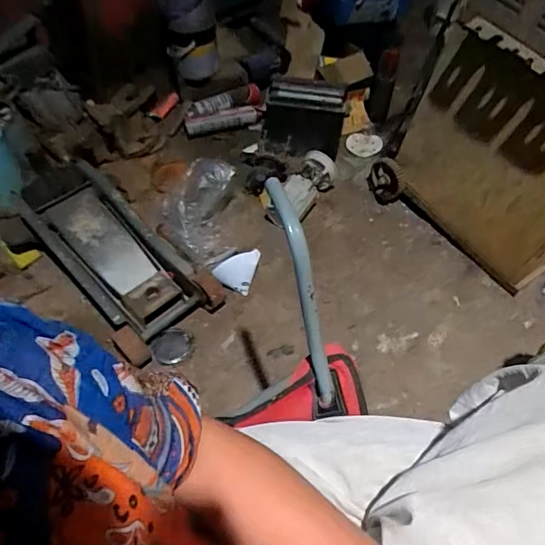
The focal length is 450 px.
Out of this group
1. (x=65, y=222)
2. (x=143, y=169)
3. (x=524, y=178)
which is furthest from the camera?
(x=143, y=169)

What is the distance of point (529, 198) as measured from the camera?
0.995 meters

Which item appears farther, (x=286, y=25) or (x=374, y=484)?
(x=286, y=25)

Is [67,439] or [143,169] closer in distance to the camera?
[67,439]

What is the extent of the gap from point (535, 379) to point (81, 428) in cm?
36.1

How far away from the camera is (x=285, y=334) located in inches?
41.93

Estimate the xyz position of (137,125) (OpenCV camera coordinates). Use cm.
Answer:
(-42.4, -46.1, 141.6)

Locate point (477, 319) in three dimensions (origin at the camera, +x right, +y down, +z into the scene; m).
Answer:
(0.497, 0.115, 1.093)

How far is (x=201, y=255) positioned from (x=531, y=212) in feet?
2.564

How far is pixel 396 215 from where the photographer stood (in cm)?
127.3

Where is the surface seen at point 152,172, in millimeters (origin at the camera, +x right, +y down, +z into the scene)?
(-355, -296, 1339)

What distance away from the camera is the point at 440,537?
340 mm

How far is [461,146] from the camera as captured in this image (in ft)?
3.554

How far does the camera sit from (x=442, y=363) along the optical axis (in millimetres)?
1049

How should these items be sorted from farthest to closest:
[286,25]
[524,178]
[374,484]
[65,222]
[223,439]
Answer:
[286,25]
[65,222]
[524,178]
[374,484]
[223,439]

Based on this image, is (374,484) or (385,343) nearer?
(374,484)

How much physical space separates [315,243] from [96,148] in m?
0.739

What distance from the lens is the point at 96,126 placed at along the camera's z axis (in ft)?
4.398

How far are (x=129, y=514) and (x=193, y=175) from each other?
1.009 meters

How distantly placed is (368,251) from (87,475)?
1027 millimetres

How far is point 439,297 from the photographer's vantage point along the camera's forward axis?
1136 millimetres

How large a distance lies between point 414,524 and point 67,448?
0.865ft

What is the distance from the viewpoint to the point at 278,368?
101.9cm
